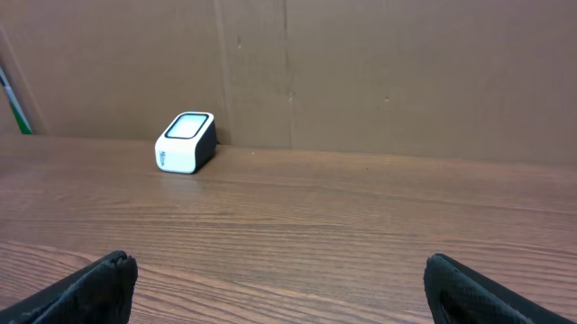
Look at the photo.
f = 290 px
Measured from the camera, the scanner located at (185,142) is 56 centimeters away.
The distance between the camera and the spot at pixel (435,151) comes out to 58 centimeters.
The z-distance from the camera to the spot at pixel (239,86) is 64 centimeters.
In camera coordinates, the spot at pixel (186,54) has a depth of 64 centimeters.
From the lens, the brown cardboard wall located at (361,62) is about 55 centimeters away.
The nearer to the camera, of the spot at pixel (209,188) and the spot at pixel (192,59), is the spot at pixel (209,188).
